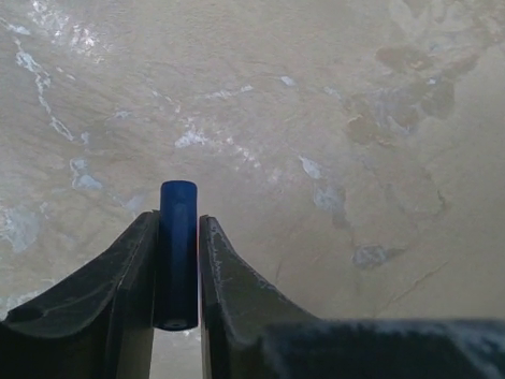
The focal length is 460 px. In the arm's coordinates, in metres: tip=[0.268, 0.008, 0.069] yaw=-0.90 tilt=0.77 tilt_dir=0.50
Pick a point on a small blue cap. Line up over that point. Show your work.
Small blue cap: at (177, 259)
Going straight down, the gripper lands at: (177, 225)
Offset right in the picture ≈ -0.003 m
Offset up in the picture ≈ -0.002 m
Picture right, in the arm's axes = (cos(yaw), sin(yaw)) = (cos(-0.90), sin(-0.90)) = (0.622, -0.783)
Picture up, in the arm's axes = (-sin(yaw), cos(yaw)) = (0.783, 0.622)
Move = offset right × picture right + offset up × picture up = -0.003 × (0.622, -0.783) + (-0.002) × (0.783, 0.622) = (-0.003, 0.001) m
Goal = tip + move = (0.268, 0.008) + (-0.003, 0.001) = (0.265, 0.009) m
Length of the move = √((-0.003)² + 0.001²) = 0.003 m
Lined up to begin with (within 0.02 m)? 0.003 < 0.02, so yes
